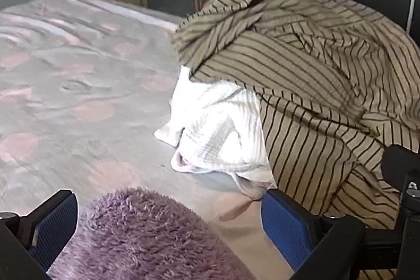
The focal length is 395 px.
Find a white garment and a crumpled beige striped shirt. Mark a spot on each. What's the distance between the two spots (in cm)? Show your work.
White garment: pixel (218, 128), depth ≈ 48.9 cm
Crumpled beige striped shirt: pixel (318, 77), depth ≈ 45.6 cm
Offset across the image ≈ 13.6 cm
Depth offset = 48.9 − 45.6 = 3.3 cm
Distance = √(offset across the image² + depth offset²) = √(13.6² + 3.3²) = 14.0 cm
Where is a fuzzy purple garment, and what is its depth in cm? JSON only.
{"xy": [154, 253], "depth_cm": 20.0}
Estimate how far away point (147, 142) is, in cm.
59.8
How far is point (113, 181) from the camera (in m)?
0.523
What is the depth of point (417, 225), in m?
0.084
